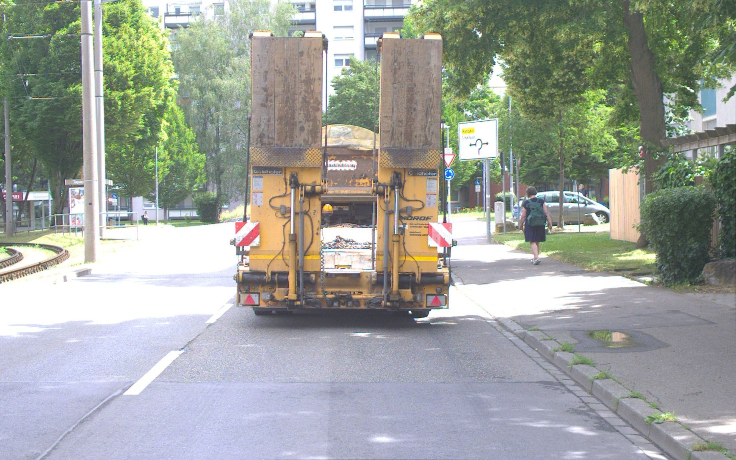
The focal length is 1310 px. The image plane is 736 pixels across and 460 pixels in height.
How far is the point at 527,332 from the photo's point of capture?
15.5m

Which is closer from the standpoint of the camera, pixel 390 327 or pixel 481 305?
pixel 390 327

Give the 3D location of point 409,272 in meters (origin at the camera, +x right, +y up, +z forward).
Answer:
(0.51, -0.53, 15.03)

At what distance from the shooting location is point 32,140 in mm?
70883

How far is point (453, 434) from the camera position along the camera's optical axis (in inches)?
346

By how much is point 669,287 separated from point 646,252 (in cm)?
809

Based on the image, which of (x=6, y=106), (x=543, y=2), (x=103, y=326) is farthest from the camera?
(x=6, y=106)

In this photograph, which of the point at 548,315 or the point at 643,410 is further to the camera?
the point at 548,315

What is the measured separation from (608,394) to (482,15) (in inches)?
680

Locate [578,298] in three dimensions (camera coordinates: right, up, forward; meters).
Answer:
(3.19, -1.09, 19.71)

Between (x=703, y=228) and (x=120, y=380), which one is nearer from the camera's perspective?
(x=120, y=380)

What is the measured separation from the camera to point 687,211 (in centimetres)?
1977

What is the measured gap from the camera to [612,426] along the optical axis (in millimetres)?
9157

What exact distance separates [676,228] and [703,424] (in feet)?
38.1

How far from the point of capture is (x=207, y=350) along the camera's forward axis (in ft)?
44.3

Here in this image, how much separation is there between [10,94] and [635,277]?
2108 inches

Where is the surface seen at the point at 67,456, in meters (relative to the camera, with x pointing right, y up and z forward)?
(-1.79, -1.38, 7.89)

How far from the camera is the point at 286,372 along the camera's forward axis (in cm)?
1188

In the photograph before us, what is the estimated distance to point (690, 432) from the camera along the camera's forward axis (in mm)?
8306

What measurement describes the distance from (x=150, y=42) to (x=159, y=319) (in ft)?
157

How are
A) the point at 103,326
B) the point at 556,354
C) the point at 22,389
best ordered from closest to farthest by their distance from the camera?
the point at 22,389, the point at 556,354, the point at 103,326

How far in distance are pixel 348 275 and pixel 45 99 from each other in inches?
1974

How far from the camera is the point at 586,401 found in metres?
10.4
